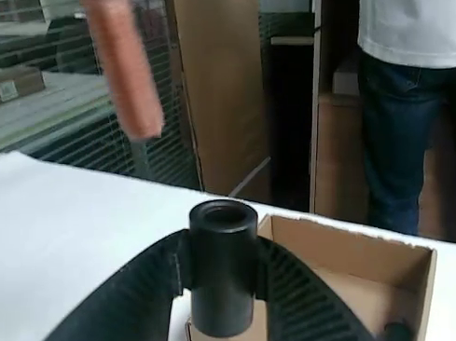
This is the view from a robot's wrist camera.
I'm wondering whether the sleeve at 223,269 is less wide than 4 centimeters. yes
